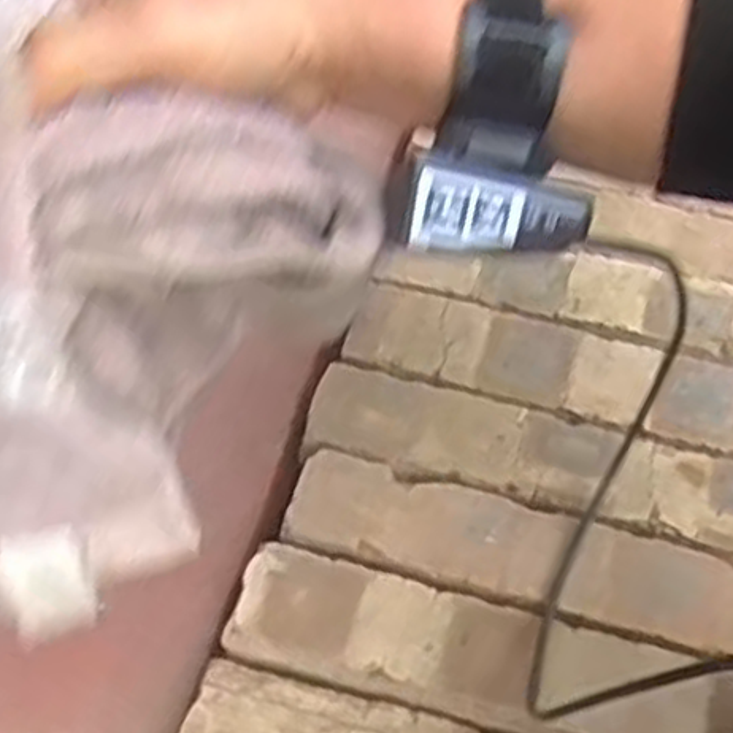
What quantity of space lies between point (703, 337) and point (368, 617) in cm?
24.4

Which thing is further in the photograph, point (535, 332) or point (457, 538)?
point (535, 332)

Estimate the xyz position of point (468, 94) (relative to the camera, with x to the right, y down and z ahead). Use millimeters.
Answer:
(34, -89, 361)

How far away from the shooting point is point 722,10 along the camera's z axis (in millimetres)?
348

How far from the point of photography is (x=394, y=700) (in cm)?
48.5

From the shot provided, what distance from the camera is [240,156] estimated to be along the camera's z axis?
0.355 m

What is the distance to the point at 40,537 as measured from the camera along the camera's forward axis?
39.3 cm

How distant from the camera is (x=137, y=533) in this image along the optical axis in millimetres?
399

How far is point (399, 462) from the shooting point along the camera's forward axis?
0.544 m

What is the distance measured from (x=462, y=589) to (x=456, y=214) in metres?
0.203

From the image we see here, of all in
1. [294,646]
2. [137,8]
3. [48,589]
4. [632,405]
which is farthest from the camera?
[632,405]

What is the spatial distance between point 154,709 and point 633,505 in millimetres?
244

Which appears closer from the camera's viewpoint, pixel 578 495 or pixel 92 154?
pixel 92 154

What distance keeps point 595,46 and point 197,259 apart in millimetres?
145

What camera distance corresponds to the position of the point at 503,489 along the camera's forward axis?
53.5cm

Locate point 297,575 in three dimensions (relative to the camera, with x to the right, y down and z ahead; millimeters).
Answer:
(-31, 97, 504)

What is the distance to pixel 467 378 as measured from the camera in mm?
576

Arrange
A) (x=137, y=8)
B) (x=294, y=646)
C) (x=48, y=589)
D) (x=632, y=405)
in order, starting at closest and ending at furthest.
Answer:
1. (x=137, y=8)
2. (x=48, y=589)
3. (x=294, y=646)
4. (x=632, y=405)

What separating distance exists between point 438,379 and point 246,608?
0.529 ft

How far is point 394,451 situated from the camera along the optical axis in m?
0.549

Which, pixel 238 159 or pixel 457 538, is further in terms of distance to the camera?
pixel 457 538

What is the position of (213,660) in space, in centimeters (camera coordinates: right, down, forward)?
(-6.8, 13.3, 49.3)

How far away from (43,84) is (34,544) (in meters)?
0.161
